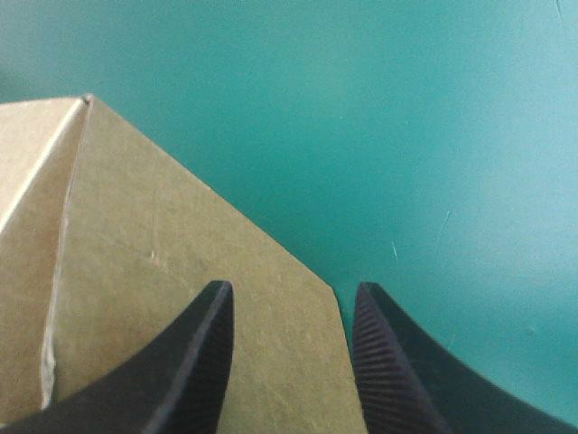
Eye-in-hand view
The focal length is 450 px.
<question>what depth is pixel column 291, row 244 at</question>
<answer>28.9cm.</answer>
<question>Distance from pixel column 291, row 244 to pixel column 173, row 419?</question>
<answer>22.4cm.</answer>
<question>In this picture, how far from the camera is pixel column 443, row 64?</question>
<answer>25.2cm.</answer>
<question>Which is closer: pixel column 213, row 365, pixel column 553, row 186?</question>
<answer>Pixel column 213, row 365.</answer>
